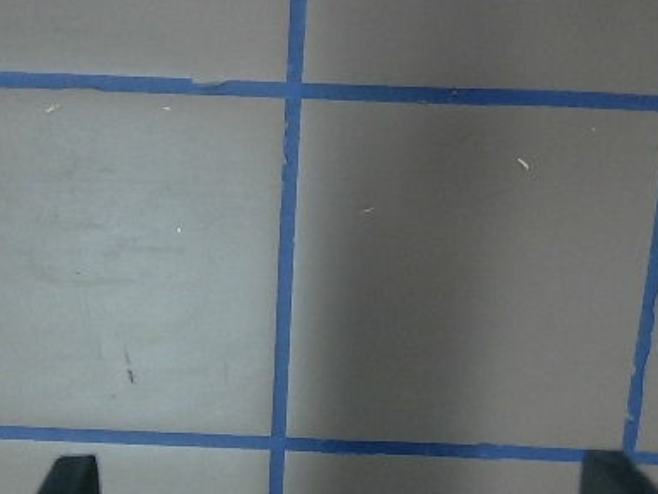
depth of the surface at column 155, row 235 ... 52 centimeters
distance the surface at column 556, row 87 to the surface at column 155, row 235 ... 27 centimeters
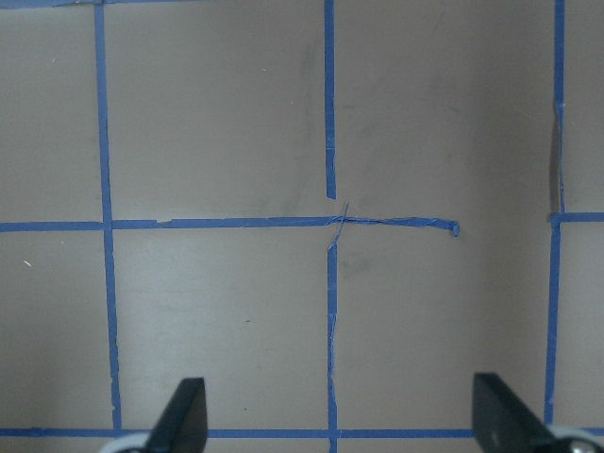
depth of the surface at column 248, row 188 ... 47 centimeters
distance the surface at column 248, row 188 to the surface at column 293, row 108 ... 10 centimeters
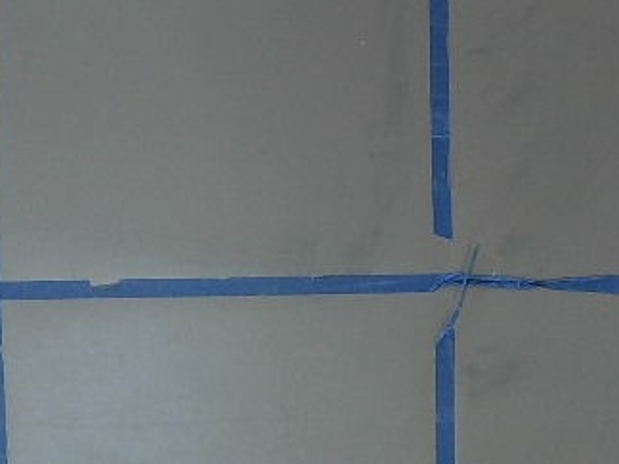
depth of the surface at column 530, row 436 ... 46 centimeters
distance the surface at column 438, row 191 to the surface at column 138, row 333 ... 18 centimeters
